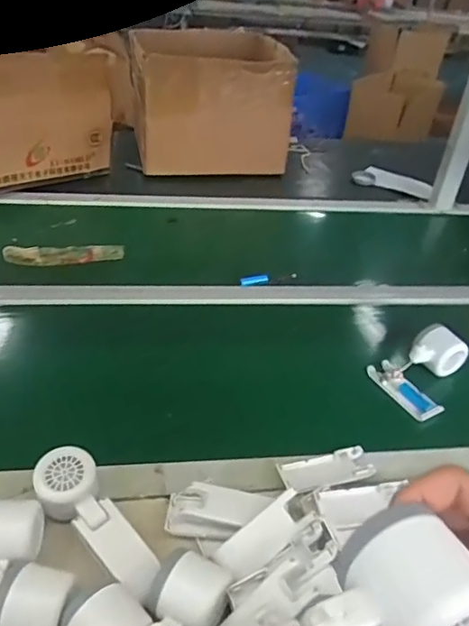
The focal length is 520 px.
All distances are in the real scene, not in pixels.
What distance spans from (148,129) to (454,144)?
64.9 centimetres

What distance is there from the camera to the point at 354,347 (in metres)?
0.73

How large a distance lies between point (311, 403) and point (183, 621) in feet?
1.17

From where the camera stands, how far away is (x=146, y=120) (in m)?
1.12

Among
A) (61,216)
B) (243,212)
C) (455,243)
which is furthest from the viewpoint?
(455,243)

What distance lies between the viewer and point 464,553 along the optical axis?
236mm

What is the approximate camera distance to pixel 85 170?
1144 millimetres

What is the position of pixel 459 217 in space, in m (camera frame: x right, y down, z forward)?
(0.523, -0.221, 1.209)

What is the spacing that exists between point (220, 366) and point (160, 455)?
6.11 inches

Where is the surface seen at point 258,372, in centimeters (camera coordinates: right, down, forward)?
(3.4, 8.4, 73.8)

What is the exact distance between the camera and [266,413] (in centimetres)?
72.8

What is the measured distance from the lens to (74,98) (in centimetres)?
107.3

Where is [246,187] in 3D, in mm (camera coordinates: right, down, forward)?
(29, -304, 1259)

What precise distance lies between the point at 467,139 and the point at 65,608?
3.513ft

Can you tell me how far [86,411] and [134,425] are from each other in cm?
7.3

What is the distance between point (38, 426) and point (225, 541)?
14.31 inches

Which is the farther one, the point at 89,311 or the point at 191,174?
the point at 191,174

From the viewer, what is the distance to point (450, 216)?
1.21 m

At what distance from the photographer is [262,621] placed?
39.0 centimetres

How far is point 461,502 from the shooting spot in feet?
0.84

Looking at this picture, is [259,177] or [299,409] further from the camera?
[259,177]

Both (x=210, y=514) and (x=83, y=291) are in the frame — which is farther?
(x=83, y=291)

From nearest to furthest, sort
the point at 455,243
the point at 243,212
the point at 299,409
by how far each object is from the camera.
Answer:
1. the point at 299,409
2. the point at 243,212
3. the point at 455,243
